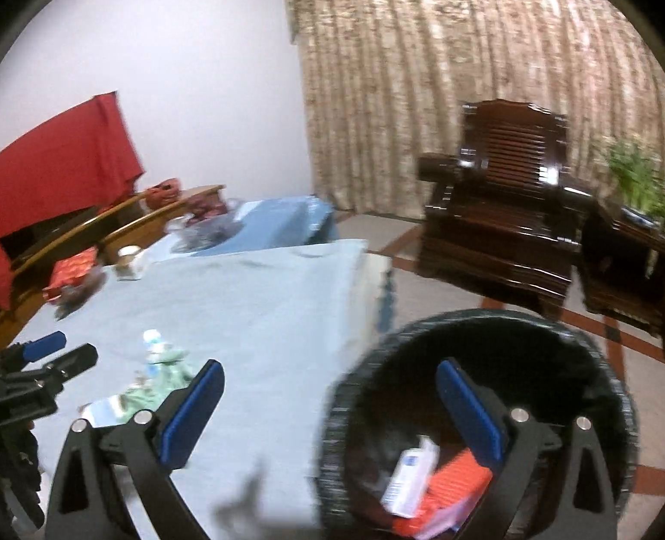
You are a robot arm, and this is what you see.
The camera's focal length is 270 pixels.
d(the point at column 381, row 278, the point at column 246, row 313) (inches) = 10.5
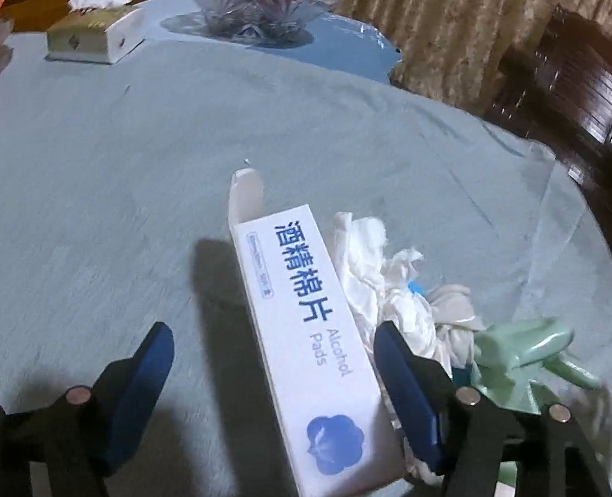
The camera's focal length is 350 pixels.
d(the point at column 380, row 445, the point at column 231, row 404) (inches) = 3.2
